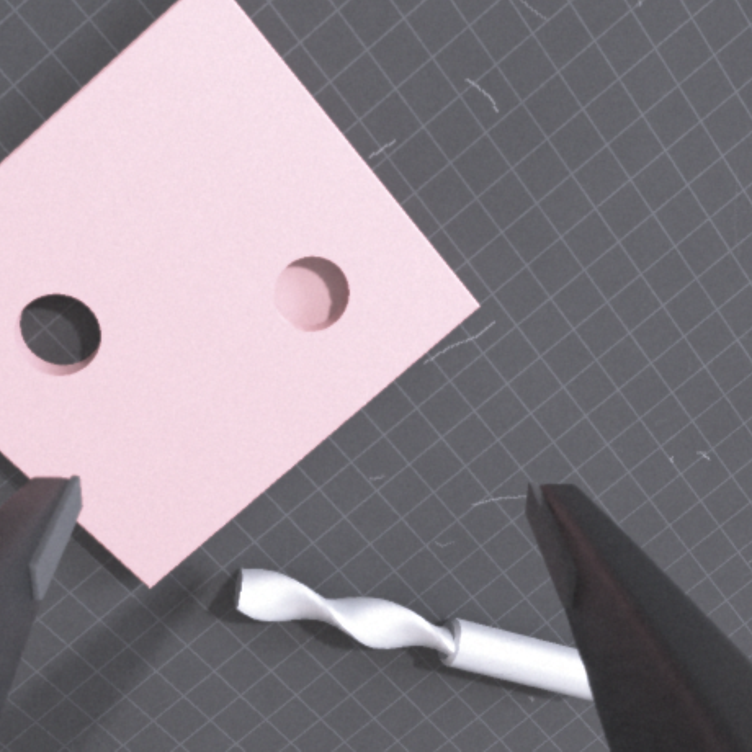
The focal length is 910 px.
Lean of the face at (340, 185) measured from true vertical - 90°
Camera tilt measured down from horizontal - 69°
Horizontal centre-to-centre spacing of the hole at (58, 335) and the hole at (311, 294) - 53 mm
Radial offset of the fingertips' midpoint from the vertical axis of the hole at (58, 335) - 42 mm
